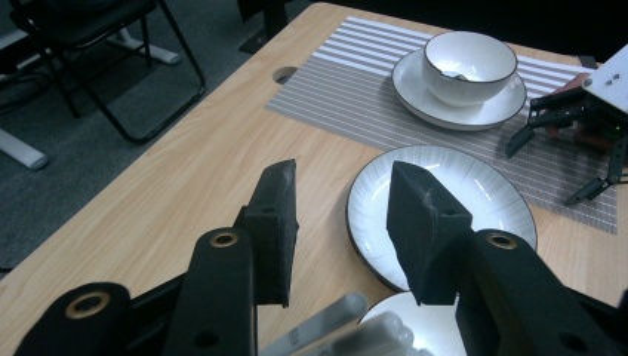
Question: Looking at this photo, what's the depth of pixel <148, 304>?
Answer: Roughly 2.5 in.

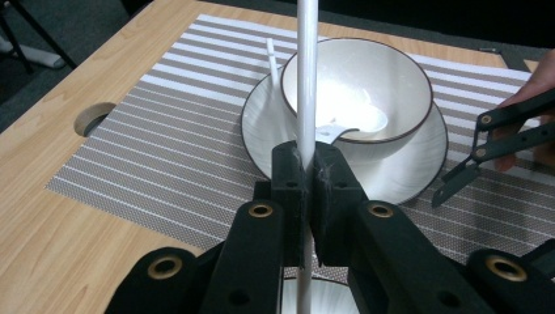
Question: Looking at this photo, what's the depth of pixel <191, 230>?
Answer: Roughly 9.2 in.

